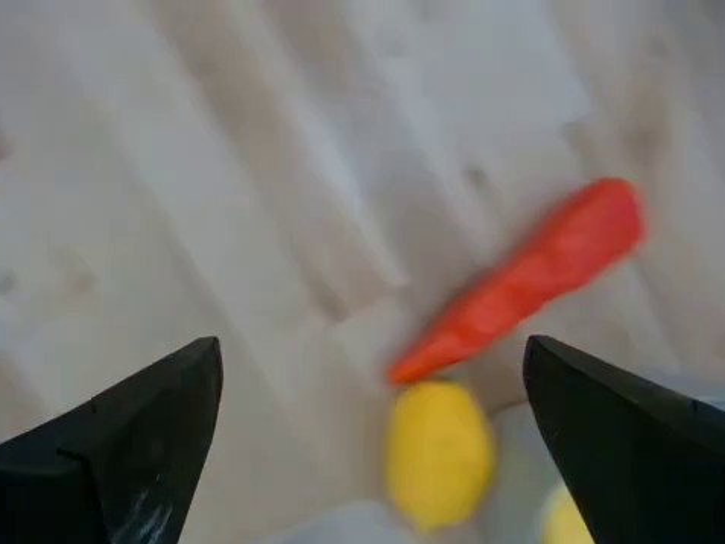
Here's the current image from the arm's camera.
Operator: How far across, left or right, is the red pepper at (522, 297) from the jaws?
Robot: right: 7.9 centimetres
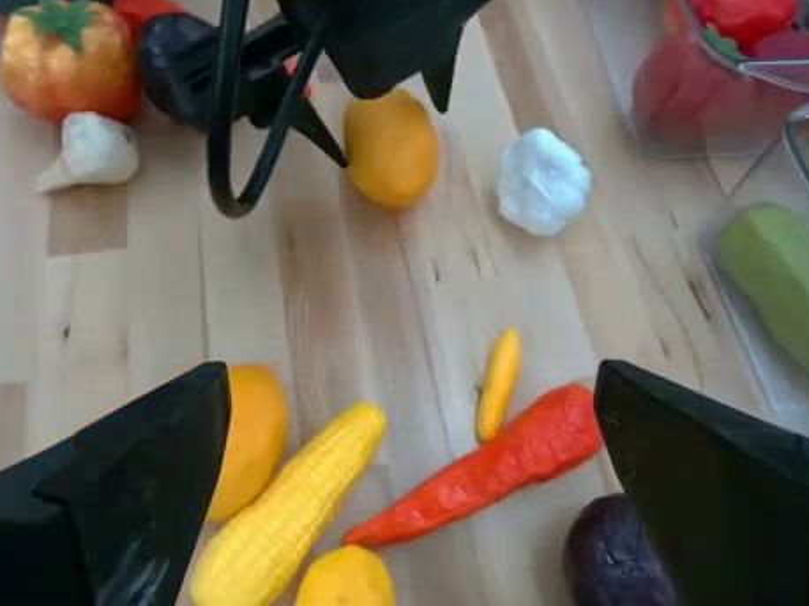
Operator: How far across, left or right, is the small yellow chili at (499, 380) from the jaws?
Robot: right: 6.5 centimetres
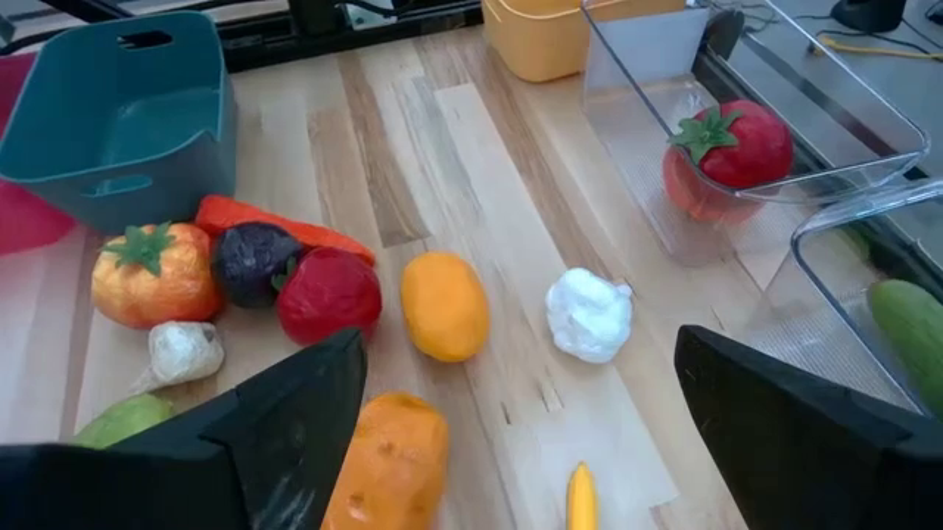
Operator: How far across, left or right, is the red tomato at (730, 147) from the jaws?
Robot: right: 14.1 centimetres
